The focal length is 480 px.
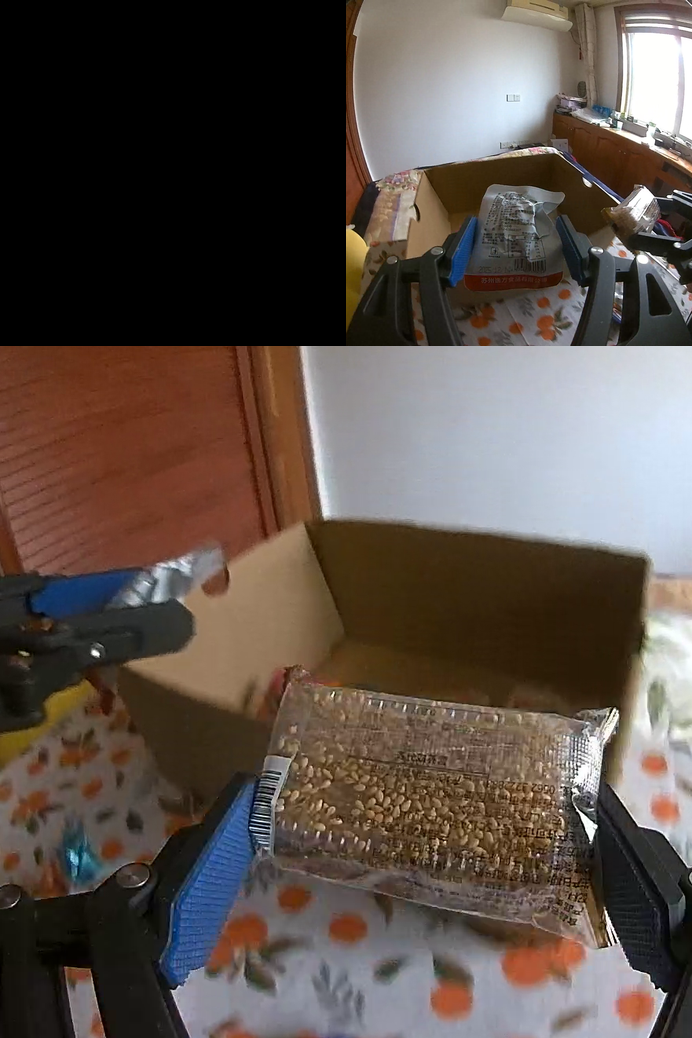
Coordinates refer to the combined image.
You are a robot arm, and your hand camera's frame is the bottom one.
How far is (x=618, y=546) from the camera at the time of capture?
163.8 cm

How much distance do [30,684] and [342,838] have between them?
9.0cm

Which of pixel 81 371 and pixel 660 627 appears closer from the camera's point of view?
pixel 81 371

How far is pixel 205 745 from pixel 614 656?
28.9 centimetres

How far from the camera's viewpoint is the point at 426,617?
408 millimetres

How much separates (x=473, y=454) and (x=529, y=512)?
1.097ft

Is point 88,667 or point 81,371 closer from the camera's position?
point 88,667

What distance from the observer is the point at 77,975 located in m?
0.227

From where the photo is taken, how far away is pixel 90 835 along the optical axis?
0.320 m

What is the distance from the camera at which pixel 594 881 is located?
8.2cm

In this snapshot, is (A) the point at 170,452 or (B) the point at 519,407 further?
(B) the point at 519,407

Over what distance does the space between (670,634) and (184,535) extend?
1.058 meters

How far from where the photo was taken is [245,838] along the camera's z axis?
104 millimetres

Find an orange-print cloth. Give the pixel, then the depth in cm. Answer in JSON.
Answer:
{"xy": [453, 977], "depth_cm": 20.8}

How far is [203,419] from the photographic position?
92.5cm

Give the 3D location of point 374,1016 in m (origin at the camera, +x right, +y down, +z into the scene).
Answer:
(0.008, 0.160, 0.199)

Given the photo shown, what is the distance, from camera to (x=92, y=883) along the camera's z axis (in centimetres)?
28.4

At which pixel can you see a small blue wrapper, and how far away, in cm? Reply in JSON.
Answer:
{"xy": [81, 855], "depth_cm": 28.0}

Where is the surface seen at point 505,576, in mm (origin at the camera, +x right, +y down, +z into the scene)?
(119, -86, 341)
